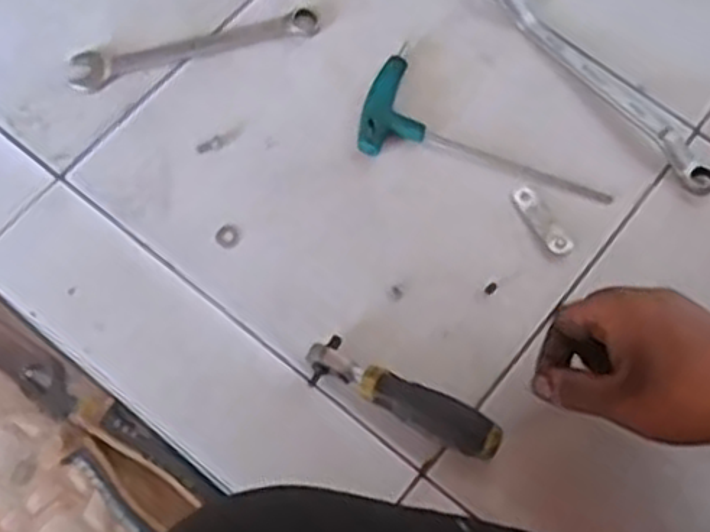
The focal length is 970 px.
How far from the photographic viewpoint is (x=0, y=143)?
65.2cm

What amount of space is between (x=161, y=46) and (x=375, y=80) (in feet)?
0.492

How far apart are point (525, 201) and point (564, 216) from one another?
0.027m

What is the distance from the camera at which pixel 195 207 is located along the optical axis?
2.087ft

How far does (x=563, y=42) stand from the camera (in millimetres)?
690

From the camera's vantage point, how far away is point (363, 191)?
25.01 inches

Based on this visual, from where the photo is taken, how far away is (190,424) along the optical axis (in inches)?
22.77

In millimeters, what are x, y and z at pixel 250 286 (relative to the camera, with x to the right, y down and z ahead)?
(-66, 13, 614)

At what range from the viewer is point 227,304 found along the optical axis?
0.610m

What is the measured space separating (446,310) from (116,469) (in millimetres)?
233

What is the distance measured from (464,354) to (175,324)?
18.0 cm

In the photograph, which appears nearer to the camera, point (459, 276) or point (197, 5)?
point (459, 276)

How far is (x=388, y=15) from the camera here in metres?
0.695

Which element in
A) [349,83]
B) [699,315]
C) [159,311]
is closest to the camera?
[699,315]

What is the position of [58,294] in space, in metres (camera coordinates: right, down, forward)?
(-0.186, 0.018, 0.614)

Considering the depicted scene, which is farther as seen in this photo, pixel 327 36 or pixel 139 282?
pixel 327 36

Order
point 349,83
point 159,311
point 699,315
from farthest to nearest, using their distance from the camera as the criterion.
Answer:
point 349,83, point 159,311, point 699,315

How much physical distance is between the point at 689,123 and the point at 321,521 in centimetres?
42.3

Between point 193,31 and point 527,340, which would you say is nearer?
point 527,340

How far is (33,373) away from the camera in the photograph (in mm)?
650

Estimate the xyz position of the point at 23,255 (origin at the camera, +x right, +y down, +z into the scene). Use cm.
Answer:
(-21.0, -0.7, 62.3)

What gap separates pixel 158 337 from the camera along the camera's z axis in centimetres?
59.7

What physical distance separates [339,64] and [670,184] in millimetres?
241
